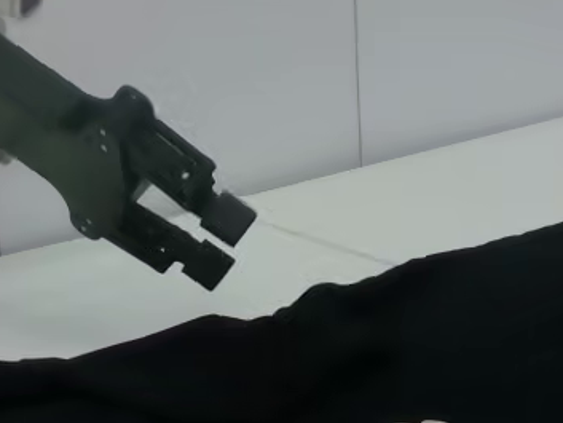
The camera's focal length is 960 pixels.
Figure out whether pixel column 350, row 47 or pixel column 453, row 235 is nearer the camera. Pixel column 453, row 235 sits closer.
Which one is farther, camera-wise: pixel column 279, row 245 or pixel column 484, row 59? Pixel column 484, row 59 is further away.
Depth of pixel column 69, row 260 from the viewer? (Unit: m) It's about 0.763 m away.
